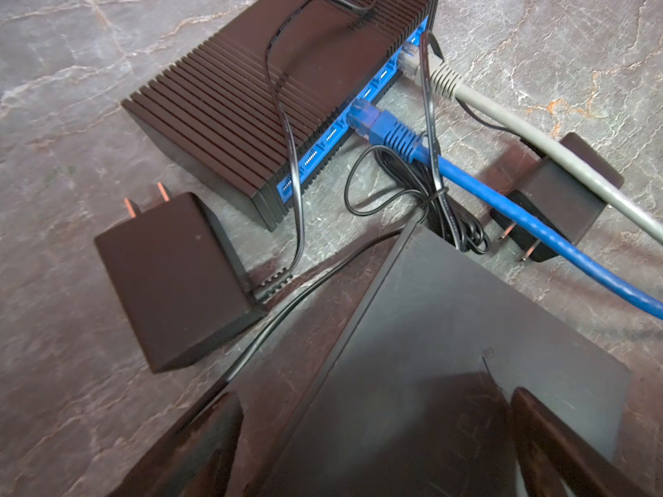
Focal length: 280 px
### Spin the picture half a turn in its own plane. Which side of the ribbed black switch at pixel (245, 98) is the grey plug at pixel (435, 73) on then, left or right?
left

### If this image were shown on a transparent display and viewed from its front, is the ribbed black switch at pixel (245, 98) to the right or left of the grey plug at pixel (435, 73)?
left

